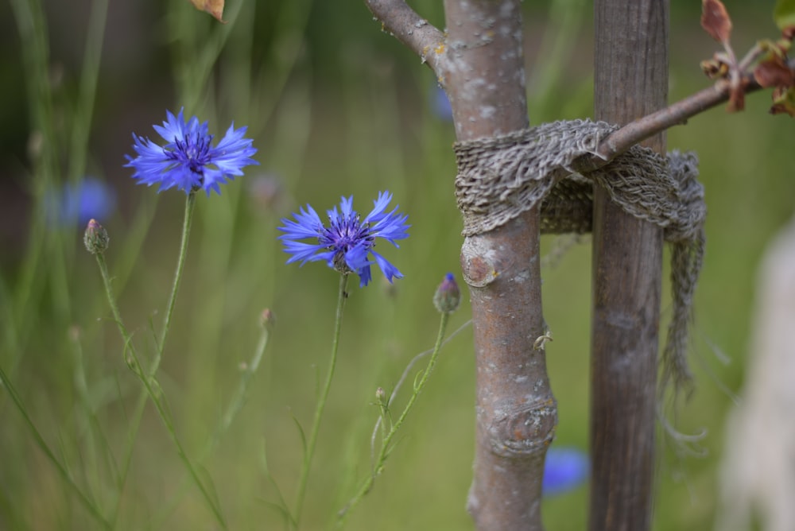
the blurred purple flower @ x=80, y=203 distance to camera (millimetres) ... 647
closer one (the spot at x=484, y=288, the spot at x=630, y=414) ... spot at x=484, y=288
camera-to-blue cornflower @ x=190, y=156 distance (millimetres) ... 382
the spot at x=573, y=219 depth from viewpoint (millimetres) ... 420
